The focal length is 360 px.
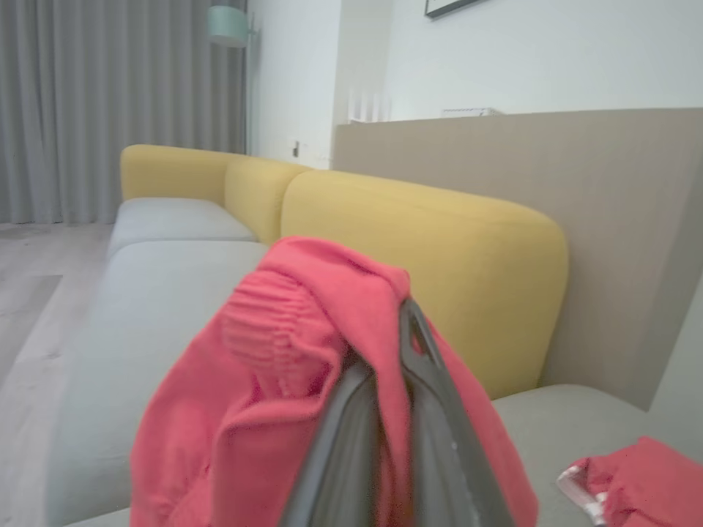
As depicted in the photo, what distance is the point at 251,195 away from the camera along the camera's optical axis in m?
1.917

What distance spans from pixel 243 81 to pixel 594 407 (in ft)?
11.992

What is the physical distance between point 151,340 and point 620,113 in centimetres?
101.0

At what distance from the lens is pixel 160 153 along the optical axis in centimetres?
254.9

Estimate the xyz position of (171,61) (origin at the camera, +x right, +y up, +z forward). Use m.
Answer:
(-1.454, 1.650, 3.103)

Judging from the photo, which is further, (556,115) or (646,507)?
(556,115)

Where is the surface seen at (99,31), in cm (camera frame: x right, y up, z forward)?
(-187.7, 173.2, 285.2)

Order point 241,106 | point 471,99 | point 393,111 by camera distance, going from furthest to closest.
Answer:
point 241,106
point 393,111
point 471,99

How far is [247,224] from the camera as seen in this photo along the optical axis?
199.7cm

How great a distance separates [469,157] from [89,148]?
316.1 cm

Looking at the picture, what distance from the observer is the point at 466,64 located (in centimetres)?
135.9

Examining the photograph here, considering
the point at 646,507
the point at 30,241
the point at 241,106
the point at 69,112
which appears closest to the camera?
the point at 646,507

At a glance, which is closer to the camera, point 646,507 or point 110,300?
point 646,507

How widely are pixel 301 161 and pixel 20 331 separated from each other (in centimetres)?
149.3

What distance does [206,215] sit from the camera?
6.656ft

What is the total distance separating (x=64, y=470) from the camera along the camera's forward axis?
464 mm

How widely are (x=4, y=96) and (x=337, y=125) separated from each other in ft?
8.559

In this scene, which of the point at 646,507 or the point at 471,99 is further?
the point at 471,99

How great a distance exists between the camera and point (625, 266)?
0.659m

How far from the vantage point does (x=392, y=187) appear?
0.954 meters

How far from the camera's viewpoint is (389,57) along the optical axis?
6.012 ft

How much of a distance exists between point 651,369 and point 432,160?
84.4cm

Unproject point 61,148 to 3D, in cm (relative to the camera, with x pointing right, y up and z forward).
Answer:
(-220.4, 87.8, 293.2)
